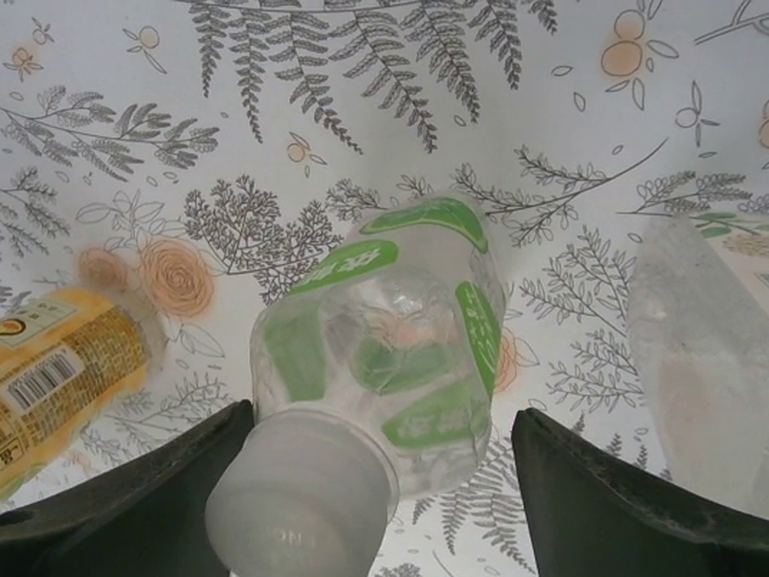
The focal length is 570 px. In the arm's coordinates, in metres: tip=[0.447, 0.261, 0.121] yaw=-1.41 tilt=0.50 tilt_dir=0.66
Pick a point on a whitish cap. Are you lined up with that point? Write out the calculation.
Whitish cap: pixel (303, 505)
Going straight down, the gripper lands at: (382, 414)
Gap right in the picture ≈ 0.000 m
Gap up in the picture ≈ 0.012 m, ignoring height (the point only appears below the landing spot because of the viewpoint)
Picture right, in the arm's axes = (cos(yaw), sin(yaw)) = (cos(-1.41), sin(-1.41)) = (0.160, -0.987)
Picture up, in the arm's axes = (-sin(yaw), cos(yaw)) = (0.987, 0.160)
Move = gap right * picture right + gap up * picture up = 0.000 * (0.160, -0.987) + 0.012 * (0.987, 0.160) = (0.012, 0.002) m
Target = tip + move = (0.447, 0.261) + (0.012, 0.002) = (0.459, 0.263) m
Length of the move = sqrt(0.012^2 + 0.002^2) = 0.012 m
Lined up (within 0.02 m)? 0.012 < 0.02, so yes
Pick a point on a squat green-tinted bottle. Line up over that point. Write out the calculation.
Squat green-tinted bottle: pixel (393, 338)
Going straight down, the gripper lands at: (382, 414)
Gap right in the picture ≈ 0.007 m
Gap up in the picture ≈ 0.028 m
Picture right, in the arm's axes = (cos(yaw), sin(yaw)) = (cos(-1.41), sin(-1.41)) = (0.160, -0.987)
Picture up, in the arm's axes = (-sin(yaw), cos(yaw)) = (0.987, 0.160)
Move = gap right * picture right + gap up * picture up = 0.007 * (0.160, -0.987) + 0.028 * (0.987, 0.160) = (0.029, -0.002) m
Target = tip + move = (0.447, 0.261) + (0.029, -0.002) = (0.476, 0.259) m
Length of the move = sqrt(0.029^2 + (-0.002)^2) = 0.029 m
Already lined up (within 0.02 m)? 0.029 >= 0.02, so no
